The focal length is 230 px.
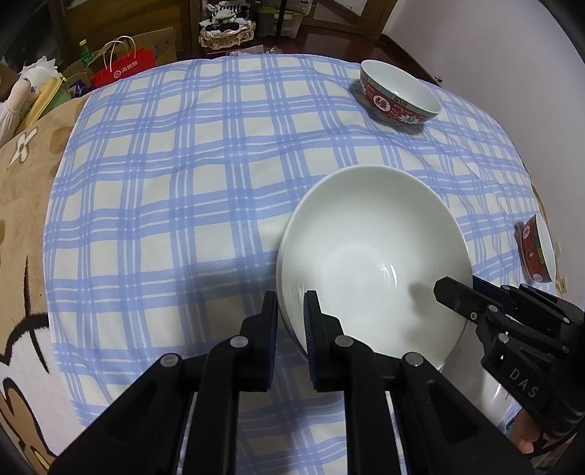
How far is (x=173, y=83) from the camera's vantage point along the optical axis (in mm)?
205

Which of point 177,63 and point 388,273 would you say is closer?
point 388,273

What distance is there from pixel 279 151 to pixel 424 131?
0.209 m

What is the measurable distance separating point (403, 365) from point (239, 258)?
0.129 metres

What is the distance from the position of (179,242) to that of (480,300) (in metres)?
0.212

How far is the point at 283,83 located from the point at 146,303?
0.265m

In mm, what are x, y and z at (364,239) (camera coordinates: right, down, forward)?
(54, 2, 167)

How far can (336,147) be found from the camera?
202 mm

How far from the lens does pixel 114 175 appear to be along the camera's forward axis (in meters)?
0.158

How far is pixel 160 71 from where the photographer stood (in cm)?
20.7

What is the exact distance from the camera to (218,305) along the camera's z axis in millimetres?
148

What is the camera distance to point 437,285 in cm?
13.2

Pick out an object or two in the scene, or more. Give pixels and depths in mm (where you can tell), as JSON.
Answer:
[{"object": "white wall", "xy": [498, 43]}, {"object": "large white bowl", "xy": [372, 253], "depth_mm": 170}, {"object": "blue-checked tablecloth", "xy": [176, 176], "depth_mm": 175}, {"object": "red shopping bag", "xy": [122, 67]}, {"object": "brown patterned cover", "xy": [20, 172]}, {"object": "red patterned bowl", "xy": [400, 96]}]

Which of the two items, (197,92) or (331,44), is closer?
(197,92)

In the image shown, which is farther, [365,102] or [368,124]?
[365,102]

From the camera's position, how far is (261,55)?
23.5 cm

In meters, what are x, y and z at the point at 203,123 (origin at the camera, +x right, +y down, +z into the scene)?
(-0.089, -0.115, 0.197)

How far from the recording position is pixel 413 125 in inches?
9.09
